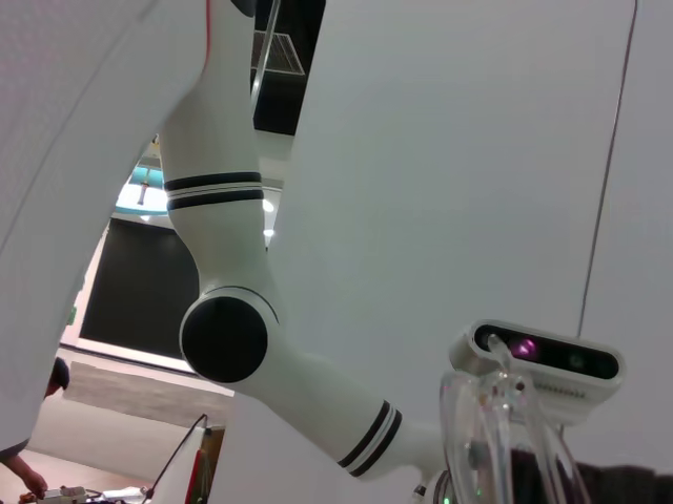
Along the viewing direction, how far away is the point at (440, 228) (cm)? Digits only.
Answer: 75.1
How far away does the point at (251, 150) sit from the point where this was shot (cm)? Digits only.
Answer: 45.3
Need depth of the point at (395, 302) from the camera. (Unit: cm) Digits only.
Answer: 74.0
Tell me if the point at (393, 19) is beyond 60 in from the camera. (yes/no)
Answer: no
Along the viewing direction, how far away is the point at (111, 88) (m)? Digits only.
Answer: 0.277
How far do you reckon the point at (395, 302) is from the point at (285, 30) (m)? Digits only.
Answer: 2.784
